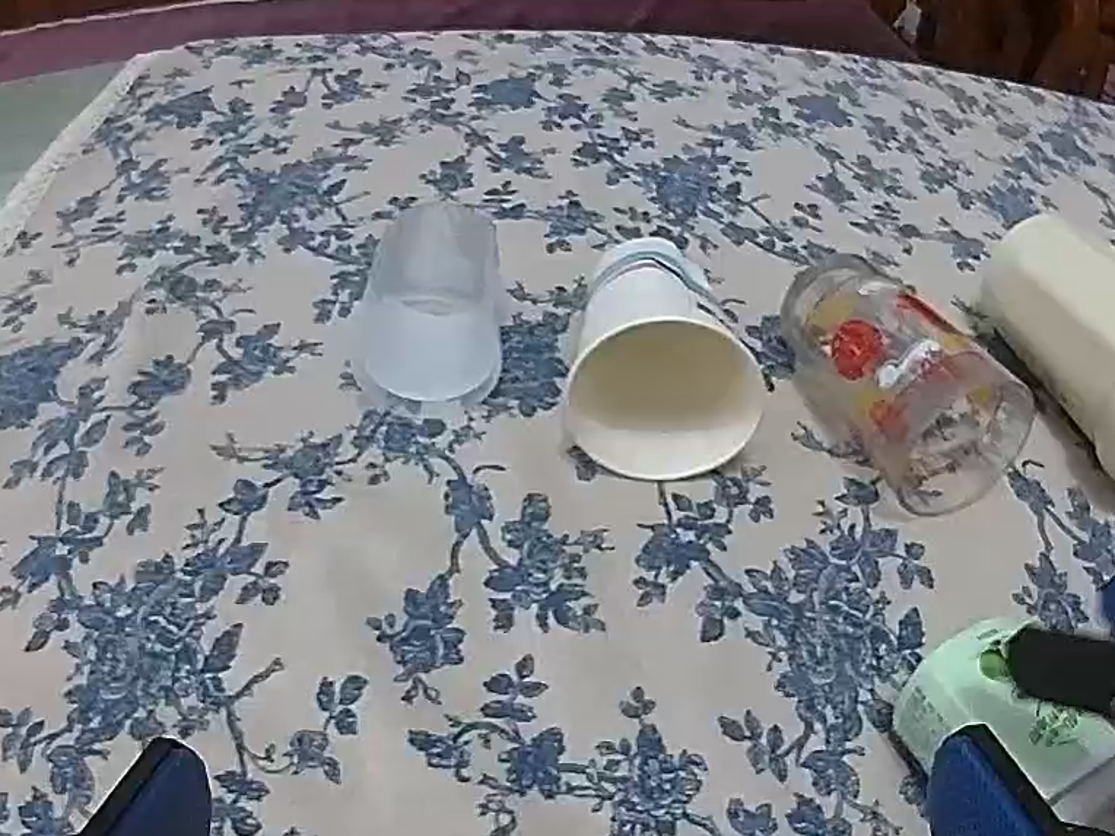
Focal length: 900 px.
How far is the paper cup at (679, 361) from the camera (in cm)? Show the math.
Actual span ≈ 6.7 cm
Edges: (568, 354), (759, 367)
Apparent span = √((759 − 568)² + (367 − 354)²) = 191 px
Distance from the camera = focal length × actual span / apparent span = 900 × 6.7 / 191 = 31.6 cm
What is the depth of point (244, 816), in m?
0.235
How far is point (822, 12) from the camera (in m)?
1.152
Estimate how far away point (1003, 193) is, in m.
0.547
